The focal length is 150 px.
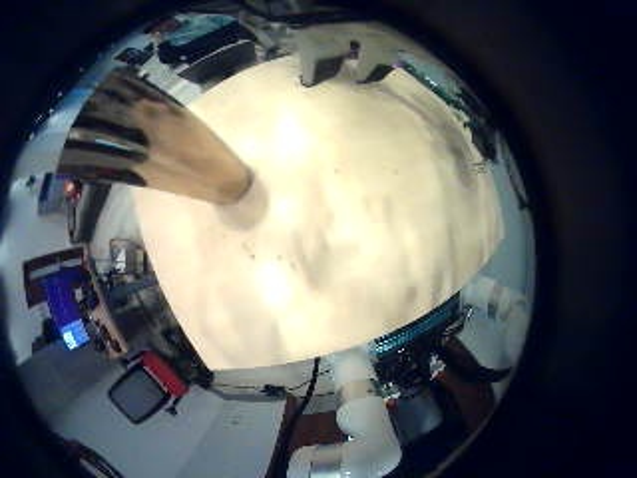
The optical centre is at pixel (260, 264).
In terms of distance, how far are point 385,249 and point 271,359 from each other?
0.352 metres

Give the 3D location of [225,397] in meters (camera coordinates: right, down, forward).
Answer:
(-0.454, 1.648, 1.430)

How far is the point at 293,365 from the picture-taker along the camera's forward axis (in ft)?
3.843

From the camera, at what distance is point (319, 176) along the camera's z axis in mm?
231

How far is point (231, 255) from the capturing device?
305 mm

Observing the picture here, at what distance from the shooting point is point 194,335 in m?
0.391

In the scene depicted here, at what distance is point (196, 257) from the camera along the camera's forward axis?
1.085 feet

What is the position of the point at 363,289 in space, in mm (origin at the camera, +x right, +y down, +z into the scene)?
(193, 47, 249)

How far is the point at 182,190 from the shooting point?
16.3 cm

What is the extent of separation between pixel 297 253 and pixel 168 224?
1.065ft

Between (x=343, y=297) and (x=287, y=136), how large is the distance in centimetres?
33.1

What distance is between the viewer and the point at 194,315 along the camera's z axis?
372mm

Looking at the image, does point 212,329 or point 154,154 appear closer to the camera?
point 154,154

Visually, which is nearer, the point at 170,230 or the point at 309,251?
the point at 309,251

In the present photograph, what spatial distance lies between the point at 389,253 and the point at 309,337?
23.5 cm

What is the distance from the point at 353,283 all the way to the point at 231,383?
1874 millimetres

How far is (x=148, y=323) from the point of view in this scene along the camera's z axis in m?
1.653

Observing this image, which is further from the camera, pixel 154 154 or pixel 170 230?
pixel 170 230

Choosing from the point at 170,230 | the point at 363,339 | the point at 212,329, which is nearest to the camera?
the point at 363,339

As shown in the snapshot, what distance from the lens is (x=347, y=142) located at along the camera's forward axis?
0.200 metres

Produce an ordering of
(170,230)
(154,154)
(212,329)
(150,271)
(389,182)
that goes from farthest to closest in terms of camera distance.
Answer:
(150,271) > (212,329) > (170,230) > (389,182) > (154,154)

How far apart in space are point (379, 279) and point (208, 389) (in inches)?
84.22

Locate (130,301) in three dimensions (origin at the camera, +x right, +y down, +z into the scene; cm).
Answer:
(-181.3, 50.3, 158.2)
